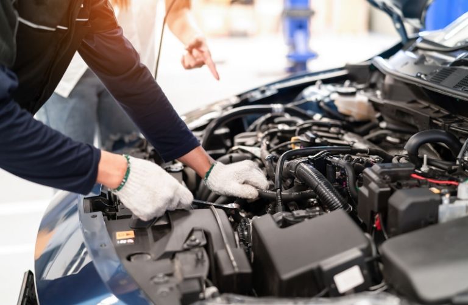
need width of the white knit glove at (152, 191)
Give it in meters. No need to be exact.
0.1 metres
